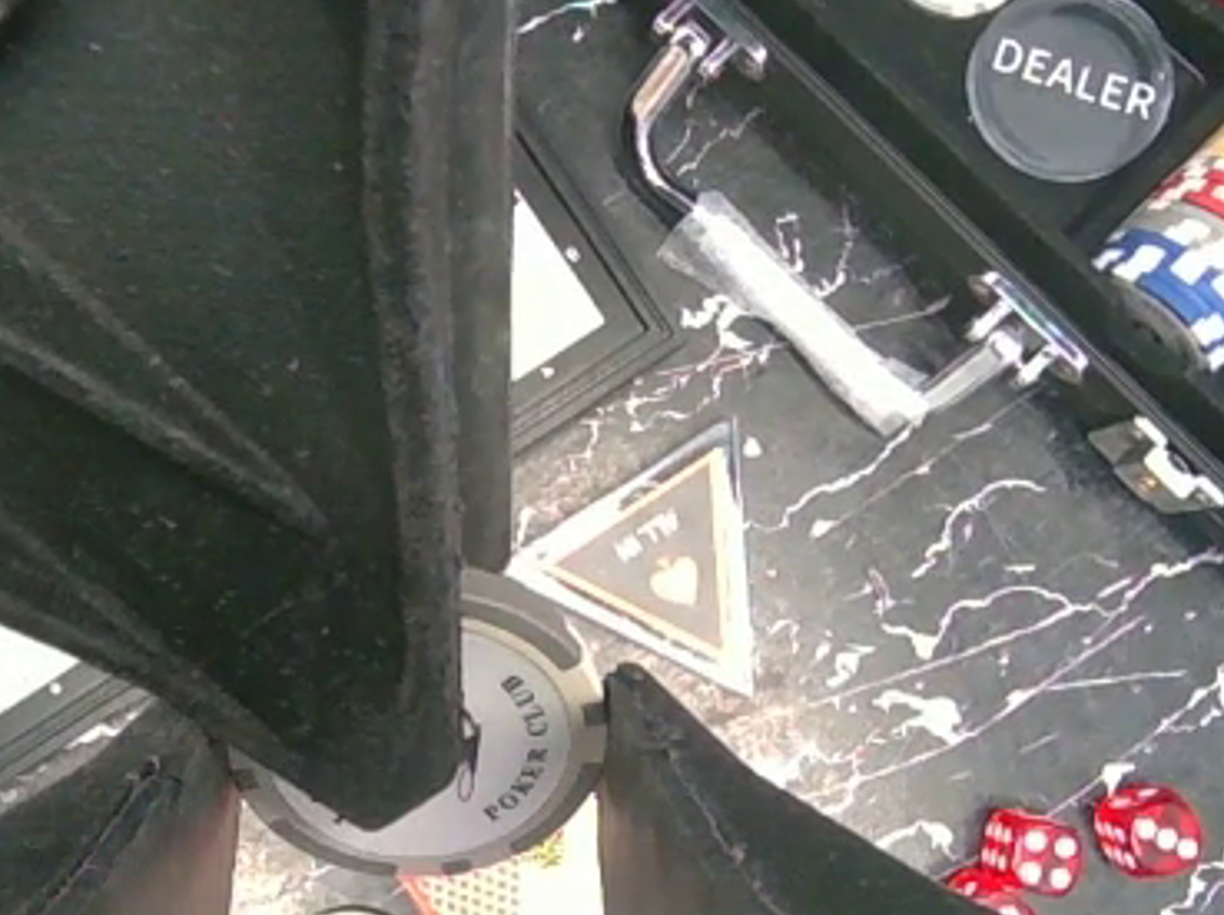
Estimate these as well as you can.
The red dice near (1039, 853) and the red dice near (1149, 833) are 27 mm apart.
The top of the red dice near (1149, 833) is 19 mm above the tabletop.
